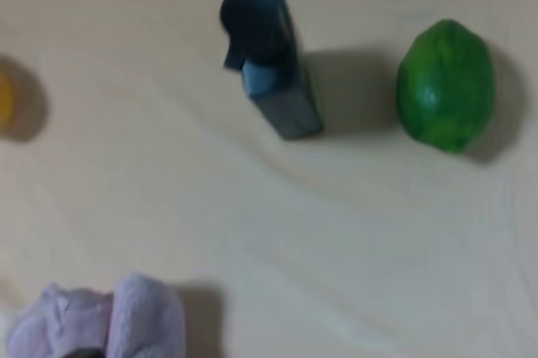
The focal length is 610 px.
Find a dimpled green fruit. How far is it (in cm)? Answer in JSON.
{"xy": [445, 77], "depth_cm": 37.9}
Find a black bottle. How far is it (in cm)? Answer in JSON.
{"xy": [255, 17], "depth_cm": 32.1}
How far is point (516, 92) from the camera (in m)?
0.43
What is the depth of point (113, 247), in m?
0.46
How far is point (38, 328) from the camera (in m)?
0.38
